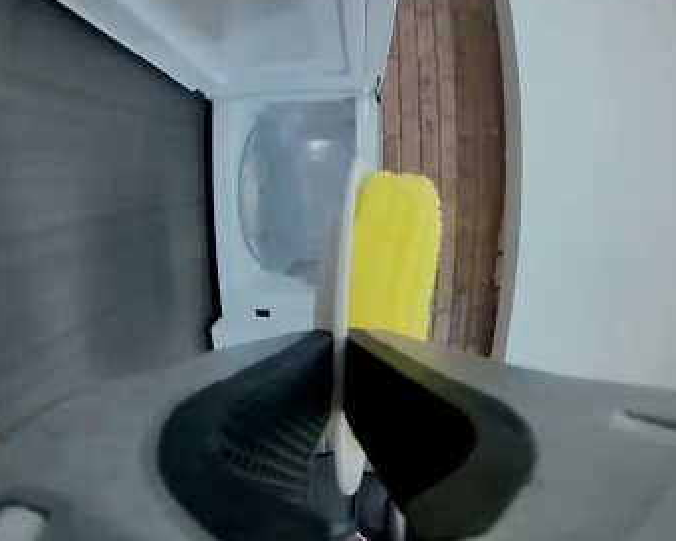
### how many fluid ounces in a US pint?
16 fluid ounces

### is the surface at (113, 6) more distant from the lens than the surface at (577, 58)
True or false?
False.

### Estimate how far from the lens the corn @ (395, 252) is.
I'd estimate 142mm.

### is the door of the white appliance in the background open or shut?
open

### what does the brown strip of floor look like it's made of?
wood or wood-look planks

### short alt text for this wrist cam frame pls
Gripper holding a plate near an open white appliance

